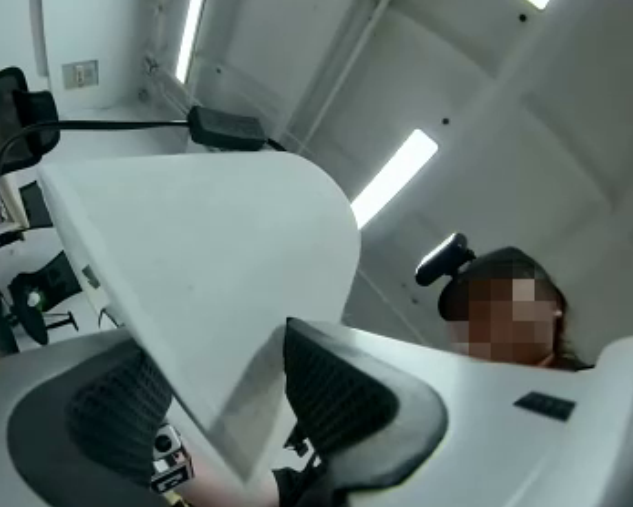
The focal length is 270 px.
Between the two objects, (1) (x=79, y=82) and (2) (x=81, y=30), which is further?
(1) (x=79, y=82)

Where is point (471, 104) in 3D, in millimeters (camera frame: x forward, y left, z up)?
(1991, -1304, 1084)

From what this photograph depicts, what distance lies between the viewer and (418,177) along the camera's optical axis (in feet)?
8.42

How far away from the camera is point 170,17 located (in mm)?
2328

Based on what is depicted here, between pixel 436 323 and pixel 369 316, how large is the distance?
801mm

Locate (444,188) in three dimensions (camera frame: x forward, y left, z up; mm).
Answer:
(2514, -1179, 539)

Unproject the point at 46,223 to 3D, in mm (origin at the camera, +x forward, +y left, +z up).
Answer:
(1675, 2322, 136)

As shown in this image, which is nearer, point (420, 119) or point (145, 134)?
point (420, 119)

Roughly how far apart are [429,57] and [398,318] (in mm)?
2716

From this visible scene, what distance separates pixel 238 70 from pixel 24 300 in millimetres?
3305

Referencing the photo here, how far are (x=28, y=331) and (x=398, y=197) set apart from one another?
3.44m

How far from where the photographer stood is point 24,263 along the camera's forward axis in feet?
5.97

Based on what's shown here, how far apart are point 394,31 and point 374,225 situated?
6.157ft

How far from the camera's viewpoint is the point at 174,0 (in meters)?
2.19

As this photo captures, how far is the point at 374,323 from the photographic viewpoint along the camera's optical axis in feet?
12.06

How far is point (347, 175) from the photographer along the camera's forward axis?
2.88 m

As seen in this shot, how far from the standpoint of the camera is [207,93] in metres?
3.16

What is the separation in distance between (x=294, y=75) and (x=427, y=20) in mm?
1346

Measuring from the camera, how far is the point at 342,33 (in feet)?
6.42

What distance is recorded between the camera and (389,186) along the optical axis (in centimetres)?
191.2
